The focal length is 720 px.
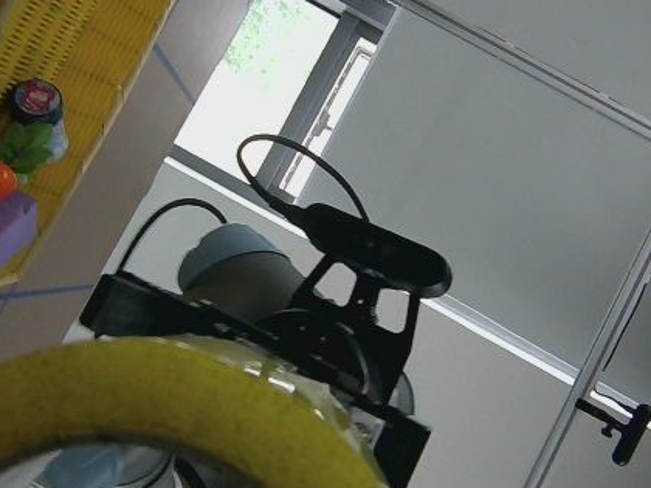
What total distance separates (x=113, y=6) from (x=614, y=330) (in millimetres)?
1097

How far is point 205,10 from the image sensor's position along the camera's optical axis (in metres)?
1.13

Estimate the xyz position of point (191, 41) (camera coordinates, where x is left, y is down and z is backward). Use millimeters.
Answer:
(218, -330, -1150)

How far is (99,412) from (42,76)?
0.67 metres

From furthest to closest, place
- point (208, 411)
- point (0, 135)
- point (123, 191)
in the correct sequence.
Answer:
point (123, 191)
point (0, 135)
point (208, 411)

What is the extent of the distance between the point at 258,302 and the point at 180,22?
0.76m

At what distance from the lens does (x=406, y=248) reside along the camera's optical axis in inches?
14.19

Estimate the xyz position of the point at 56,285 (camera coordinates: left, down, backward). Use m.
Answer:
(0.433, 0.067, -1.160)

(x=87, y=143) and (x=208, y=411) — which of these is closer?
(x=208, y=411)

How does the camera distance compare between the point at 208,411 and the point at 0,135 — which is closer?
the point at 208,411

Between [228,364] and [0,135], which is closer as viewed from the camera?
[228,364]

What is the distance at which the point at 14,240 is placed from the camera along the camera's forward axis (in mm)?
701

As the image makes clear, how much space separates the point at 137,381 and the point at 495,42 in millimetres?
1397

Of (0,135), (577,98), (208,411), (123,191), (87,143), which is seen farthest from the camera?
(577,98)

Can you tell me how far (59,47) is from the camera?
714mm

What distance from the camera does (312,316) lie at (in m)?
0.36

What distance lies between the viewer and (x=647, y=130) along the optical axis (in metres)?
1.42

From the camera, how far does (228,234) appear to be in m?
0.46

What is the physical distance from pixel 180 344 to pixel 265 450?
0.02 meters

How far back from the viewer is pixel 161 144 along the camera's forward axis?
1311mm

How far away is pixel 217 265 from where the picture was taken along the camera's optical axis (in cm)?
43.6

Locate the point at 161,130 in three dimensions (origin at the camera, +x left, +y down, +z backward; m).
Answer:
(0.289, -0.201, -1.262)

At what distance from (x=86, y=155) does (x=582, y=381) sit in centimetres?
102.3
